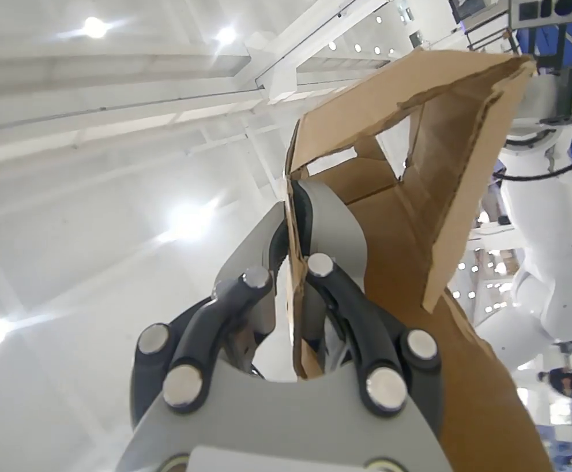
[request] The point at 346,321 or the point at 40,326, farther from camera?
[reply] The point at 40,326.
[request] Say whether the point at 232,156 sits closer to the lens than the point at 39,221 does. Yes or no?
[reply] No.
[request] Compute the depth of the point at 36,221 in camera coordinates. I need it in cm.
[reply] Around 259cm.
